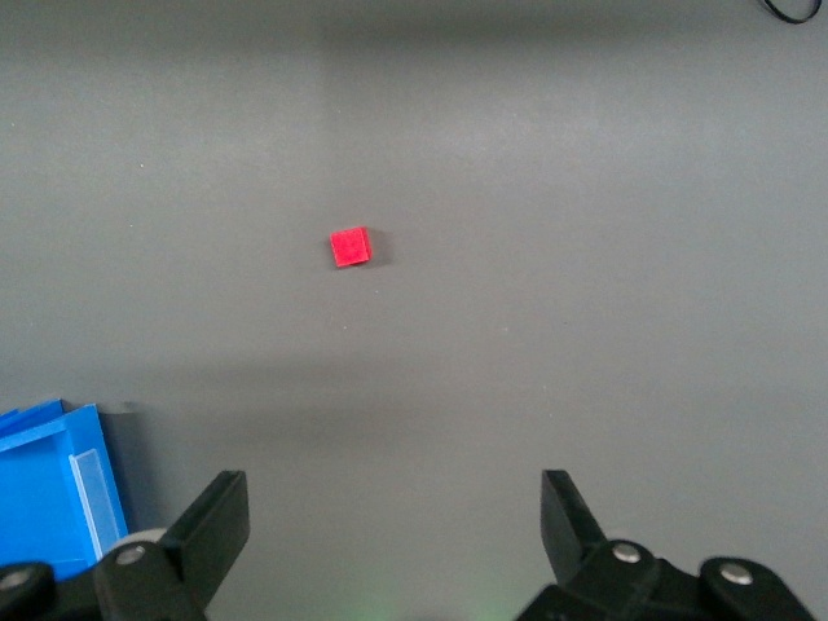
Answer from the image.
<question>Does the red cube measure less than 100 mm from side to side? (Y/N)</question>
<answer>Y.</answer>
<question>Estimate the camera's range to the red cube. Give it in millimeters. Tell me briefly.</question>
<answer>About 559 mm from the camera.</answer>
